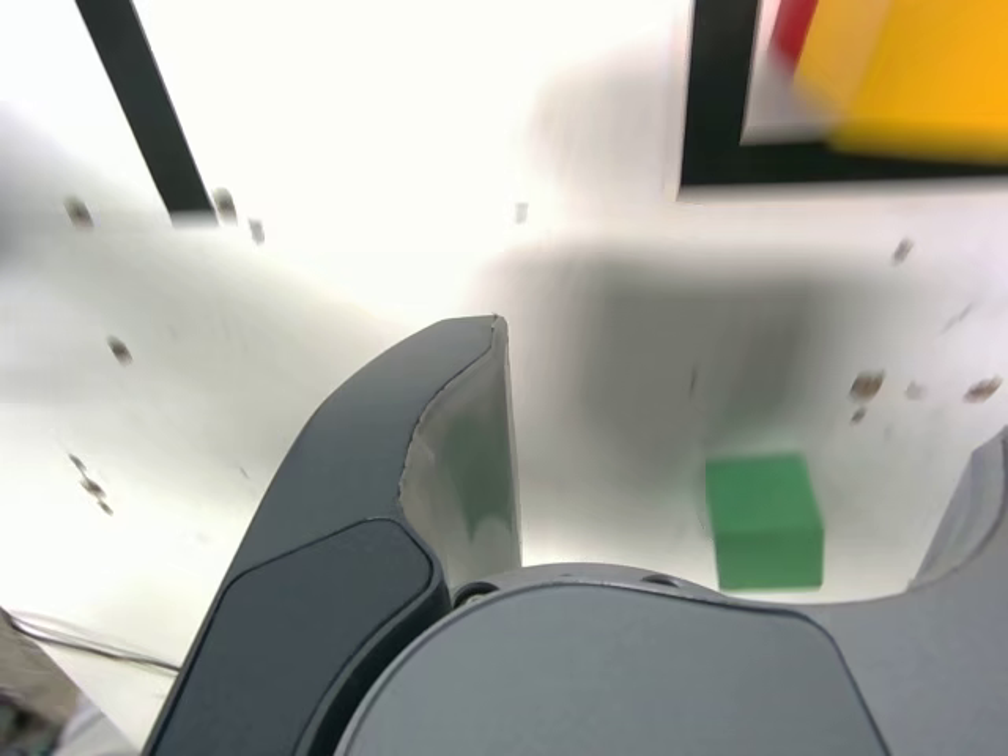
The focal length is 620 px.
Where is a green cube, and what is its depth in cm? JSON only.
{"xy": [763, 520], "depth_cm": 24.0}
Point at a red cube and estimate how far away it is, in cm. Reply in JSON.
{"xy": [793, 24], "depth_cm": 16.8}
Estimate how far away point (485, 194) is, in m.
0.21
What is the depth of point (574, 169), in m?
0.20
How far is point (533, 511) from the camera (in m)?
0.30
